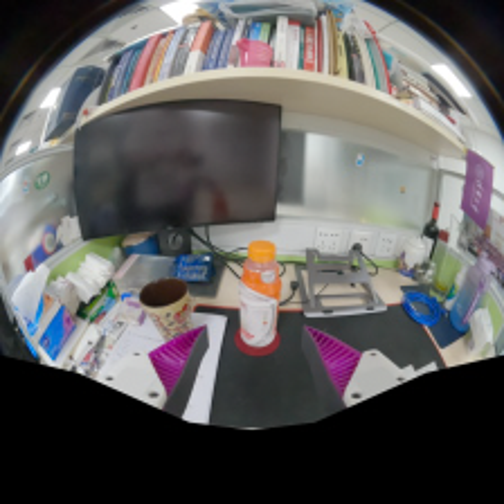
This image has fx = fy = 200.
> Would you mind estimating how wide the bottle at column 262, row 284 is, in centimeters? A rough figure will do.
Around 6 cm, I'd say.
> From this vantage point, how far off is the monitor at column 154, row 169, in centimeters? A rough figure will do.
It's 39 cm away.
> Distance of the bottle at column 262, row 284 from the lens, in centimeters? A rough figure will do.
I'd estimate 27 cm.
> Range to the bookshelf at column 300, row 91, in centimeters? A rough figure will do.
Around 28 cm.
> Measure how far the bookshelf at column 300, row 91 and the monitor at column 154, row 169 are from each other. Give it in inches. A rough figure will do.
About 14 in.
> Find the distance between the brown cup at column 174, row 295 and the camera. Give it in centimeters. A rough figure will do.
I'd estimate 35 cm.
